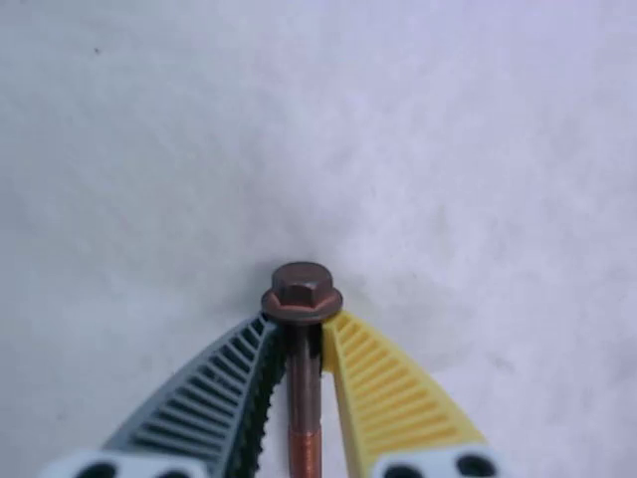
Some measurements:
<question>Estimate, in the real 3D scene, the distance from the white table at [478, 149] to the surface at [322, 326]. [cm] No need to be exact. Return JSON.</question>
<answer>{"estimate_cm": 7}</answer>
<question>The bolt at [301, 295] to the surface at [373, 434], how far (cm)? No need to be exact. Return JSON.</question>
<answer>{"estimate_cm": 4}</answer>
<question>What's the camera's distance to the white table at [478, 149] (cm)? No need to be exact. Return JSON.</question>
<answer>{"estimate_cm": 13}</answer>
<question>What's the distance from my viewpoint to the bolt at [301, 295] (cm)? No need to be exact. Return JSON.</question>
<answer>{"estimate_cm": 12}</answer>
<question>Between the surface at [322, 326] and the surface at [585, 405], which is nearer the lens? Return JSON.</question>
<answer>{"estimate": "surface at [322, 326]"}</answer>
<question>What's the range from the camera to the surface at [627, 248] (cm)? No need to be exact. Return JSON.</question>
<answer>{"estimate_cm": 14}</answer>
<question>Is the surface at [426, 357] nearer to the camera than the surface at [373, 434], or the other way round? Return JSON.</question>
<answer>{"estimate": "surface at [373, 434]"}</answer>
